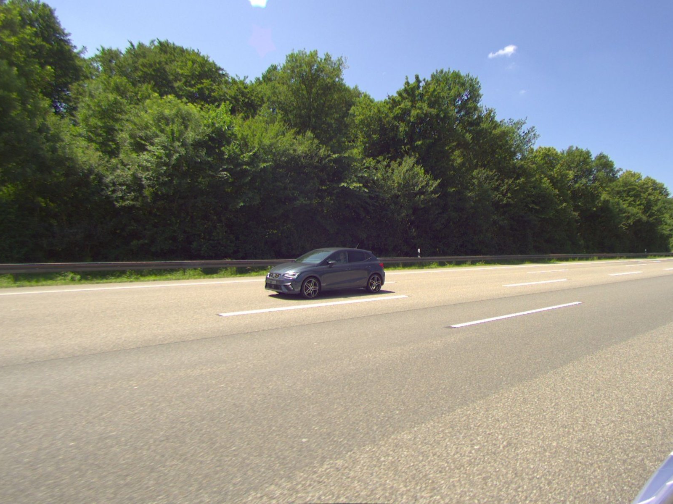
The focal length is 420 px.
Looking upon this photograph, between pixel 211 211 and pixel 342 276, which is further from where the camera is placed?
pixel 211 211

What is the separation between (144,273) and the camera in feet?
68.5

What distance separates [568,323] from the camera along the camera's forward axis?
8.19m

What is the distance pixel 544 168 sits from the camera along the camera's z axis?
50.8 meters

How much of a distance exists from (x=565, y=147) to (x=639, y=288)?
177ft

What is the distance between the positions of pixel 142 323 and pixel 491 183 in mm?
44280

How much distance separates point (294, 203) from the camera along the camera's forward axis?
26.5m

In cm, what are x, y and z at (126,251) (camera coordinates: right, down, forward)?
(-1110, -2, 2243)

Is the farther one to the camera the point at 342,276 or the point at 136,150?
the point at 136,150

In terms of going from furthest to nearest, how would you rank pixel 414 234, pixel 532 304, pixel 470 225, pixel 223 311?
pixel 470 225 > pixel 414 234 > pixel 532 304 > pixel 223 311

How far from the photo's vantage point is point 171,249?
2408 centimetres

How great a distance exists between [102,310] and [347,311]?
18.1ft

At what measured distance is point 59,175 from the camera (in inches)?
772

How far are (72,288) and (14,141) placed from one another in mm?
8881

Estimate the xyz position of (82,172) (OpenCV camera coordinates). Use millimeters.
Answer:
(-11973, -3602, 20004)

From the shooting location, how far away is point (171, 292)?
1324 centimetres

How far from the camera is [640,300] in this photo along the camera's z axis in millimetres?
11809

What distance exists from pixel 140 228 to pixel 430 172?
926 inches

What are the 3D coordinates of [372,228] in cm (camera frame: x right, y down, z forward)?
(293, -183, 3321)

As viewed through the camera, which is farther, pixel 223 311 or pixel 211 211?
pixel 211 211

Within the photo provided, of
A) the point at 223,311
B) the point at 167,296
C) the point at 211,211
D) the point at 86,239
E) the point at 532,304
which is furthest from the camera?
the point at 211,211

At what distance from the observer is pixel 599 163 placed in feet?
198

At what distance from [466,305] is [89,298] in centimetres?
1010
